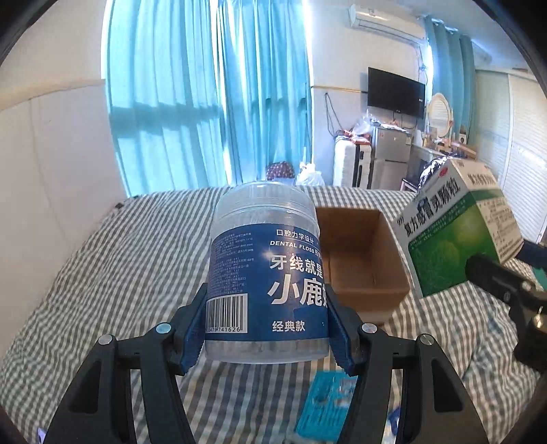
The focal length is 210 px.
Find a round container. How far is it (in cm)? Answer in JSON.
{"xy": [261, 279], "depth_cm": 8.0}
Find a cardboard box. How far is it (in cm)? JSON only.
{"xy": [363, 267], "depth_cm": 38.5}
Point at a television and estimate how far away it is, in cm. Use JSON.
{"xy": [396, 93], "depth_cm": 149.4}
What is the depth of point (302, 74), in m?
1.692
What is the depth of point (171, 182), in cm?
109.6
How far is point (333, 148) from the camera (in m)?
2.014
